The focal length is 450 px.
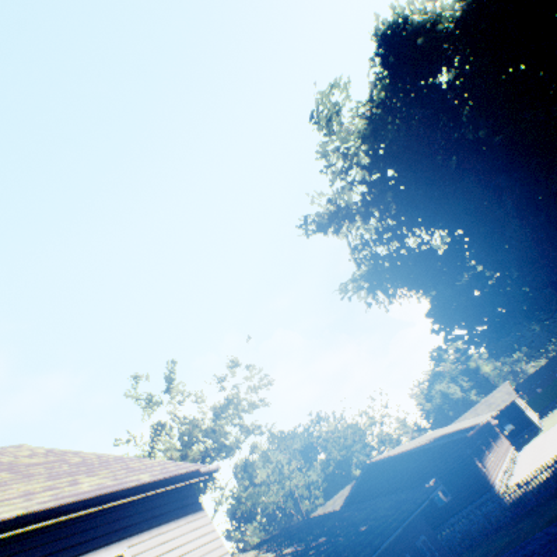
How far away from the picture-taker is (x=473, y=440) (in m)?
31.3

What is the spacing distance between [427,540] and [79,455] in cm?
1167

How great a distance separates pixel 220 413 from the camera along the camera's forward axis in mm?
28859

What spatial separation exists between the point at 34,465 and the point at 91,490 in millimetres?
3351

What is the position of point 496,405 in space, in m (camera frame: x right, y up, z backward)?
(26.02, -15.16, -50.50)

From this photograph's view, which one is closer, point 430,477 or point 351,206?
point 430,477

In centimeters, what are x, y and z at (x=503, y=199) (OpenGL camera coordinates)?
(1299, 439, -2597)

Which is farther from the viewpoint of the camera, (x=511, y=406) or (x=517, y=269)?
(x=511, y=406)

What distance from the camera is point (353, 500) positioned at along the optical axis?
28442 millimetres

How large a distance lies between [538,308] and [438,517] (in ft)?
50.4

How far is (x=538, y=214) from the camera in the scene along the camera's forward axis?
2623cm

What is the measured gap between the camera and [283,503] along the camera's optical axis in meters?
73.6

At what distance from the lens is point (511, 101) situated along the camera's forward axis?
25.7 m

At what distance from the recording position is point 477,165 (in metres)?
27.0

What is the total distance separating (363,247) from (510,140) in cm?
1139

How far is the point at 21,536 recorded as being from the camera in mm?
6145

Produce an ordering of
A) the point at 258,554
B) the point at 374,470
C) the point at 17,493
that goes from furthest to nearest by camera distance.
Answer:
the point at 374,470, the point at 258,554, the point at 17,493

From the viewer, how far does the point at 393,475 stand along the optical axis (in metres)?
27.4

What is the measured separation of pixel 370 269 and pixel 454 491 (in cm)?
1658

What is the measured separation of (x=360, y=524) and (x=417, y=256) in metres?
23.0

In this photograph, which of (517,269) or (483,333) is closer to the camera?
(517,269)

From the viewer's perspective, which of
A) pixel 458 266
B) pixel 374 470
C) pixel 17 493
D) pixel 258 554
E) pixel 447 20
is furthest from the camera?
pixel 458 266

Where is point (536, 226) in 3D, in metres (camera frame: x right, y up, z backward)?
(16.21, 3.14, -27.90)
